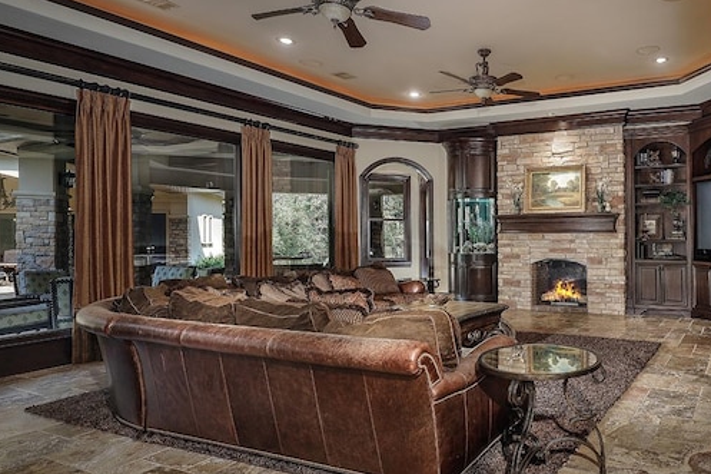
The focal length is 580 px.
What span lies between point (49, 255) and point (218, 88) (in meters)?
2.61

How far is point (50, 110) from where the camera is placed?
542 centimetres

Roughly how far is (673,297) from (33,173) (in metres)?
8.17

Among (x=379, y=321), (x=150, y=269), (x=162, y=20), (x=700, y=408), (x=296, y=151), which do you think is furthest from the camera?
(x=296, y=151)

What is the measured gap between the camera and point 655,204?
27.4ft

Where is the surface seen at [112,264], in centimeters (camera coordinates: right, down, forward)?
(-236, 26, 574)

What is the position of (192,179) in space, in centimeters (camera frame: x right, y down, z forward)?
(-204, -72, 734)

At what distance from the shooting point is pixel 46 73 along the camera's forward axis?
5.32 meters

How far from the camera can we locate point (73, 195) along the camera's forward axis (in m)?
5.62

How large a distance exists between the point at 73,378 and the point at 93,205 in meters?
1.60

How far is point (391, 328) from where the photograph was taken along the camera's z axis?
2744 mm

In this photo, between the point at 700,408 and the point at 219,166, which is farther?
the point at 219,166

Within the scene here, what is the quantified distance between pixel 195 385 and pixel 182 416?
10.6 inches

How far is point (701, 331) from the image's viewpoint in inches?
269

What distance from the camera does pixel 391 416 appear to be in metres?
2.62

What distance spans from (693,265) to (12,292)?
830 cm

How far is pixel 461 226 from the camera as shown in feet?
31.2

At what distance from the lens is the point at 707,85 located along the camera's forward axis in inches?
263

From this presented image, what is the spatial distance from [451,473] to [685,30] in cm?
507

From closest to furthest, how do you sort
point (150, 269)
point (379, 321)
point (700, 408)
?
1. point (379, 321)
2. point (700, 408)
3. point (150, 269)

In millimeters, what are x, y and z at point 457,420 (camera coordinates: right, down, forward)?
(477, 856, 2681)

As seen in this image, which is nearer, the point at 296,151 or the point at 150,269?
the point at 150,269
